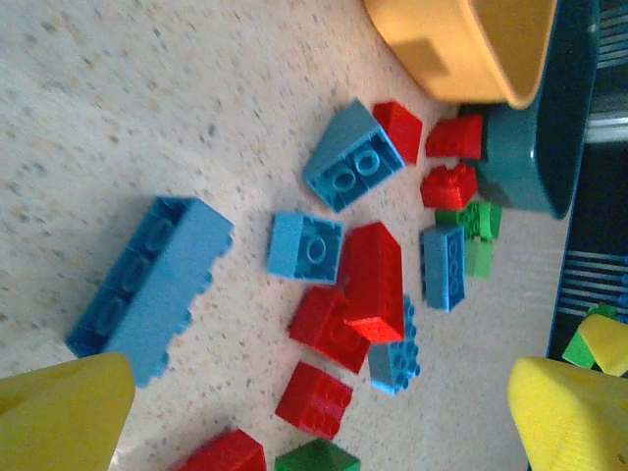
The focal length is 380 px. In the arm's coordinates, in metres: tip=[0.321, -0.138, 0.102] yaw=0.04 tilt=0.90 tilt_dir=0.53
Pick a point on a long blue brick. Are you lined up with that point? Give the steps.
Long blue brick: pixel (146, 286)
Going straight down, the gripper lands at: (191, 320)
Error right in the image ≈ -0.015 m
Error up in the image ≈ 0.015 m
Image right, in the arm's axes = (cos(yaw), sin(yaw)) = (cos(0.04), sin(0.04)) = (0.999, 0.040)
Image up, in the arm's axes = (-sin(yaw), cos(yaw)) = (-0.040, 0.999)
Move = error right · image right + error up · image up = -0.015 · (0.999, 0.040) + 0.015 · (-0.040, 0.999) = (-0.016, 0.014) m
Target = tip + move = (0.321, -0.138) + (-0.016, 0.014) = (0.305, -0.124) m
Distance to move = √((-0.016)² + 0.014²) = 0.021 m
Lined up (within 0.02 m)? 0.021 ≥ 0.02, so no
